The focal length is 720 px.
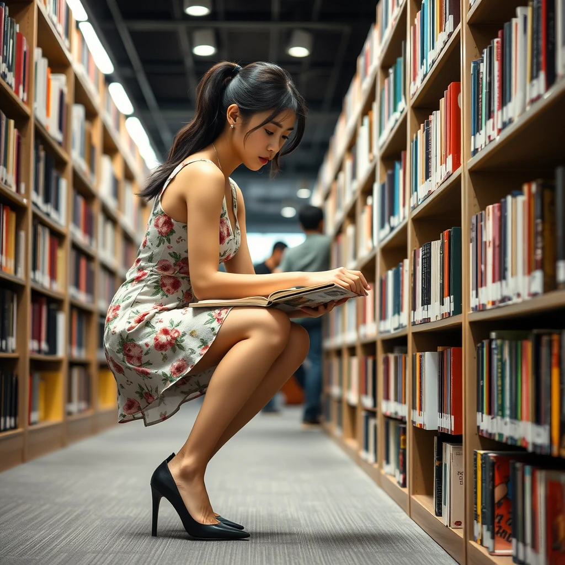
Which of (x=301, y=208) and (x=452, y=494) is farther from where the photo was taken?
(x=301, y=208)

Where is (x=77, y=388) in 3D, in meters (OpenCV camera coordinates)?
(-1.22, 0.63, 4.27)

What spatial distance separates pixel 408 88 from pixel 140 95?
5.49 meters

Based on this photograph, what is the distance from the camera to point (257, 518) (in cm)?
197

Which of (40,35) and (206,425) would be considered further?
(40,35)

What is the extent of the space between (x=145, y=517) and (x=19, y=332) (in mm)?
1289

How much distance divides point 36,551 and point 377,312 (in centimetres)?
170

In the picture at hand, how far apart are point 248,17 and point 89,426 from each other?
10.4 ft

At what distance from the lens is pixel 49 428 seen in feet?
11.5

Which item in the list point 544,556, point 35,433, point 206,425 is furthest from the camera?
point 35,433

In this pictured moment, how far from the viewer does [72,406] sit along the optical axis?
4.15 meters

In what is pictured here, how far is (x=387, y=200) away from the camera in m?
2.76

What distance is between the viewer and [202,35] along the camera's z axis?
18.0 ft

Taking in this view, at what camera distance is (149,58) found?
6.39 m

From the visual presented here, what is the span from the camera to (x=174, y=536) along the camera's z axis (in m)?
1.73

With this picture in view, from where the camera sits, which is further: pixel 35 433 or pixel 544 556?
pixel 35 433

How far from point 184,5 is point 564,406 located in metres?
4.60

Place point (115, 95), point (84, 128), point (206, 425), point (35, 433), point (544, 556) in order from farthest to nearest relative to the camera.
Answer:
point (115, 95) → point (84, 128) → point (35, 433) → point (206, 425) → point (544, 556)

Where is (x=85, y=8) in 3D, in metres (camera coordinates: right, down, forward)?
(-1.10, -1.53, 4.00)

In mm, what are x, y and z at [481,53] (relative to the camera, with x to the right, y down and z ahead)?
(452, -519, 1631)

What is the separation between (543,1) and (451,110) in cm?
66

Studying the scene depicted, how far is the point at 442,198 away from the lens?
1.92 meters

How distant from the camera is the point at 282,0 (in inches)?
207
